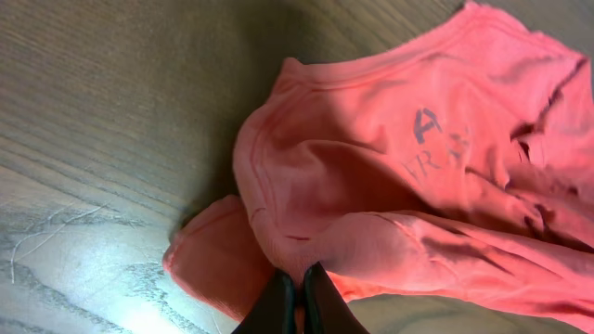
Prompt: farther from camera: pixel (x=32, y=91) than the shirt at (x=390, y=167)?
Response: No

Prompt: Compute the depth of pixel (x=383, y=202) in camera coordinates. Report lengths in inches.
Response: It's about 9.5 in away.

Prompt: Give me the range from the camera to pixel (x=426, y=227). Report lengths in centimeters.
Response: It's about 24.0 cm away.

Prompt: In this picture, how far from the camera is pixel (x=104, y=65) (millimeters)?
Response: It's about 191 mm away.

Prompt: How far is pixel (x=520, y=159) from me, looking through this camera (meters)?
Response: Approximately 0.295 m.

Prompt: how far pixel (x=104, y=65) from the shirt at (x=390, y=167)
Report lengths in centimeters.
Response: About 21.3 cm, straight-line.

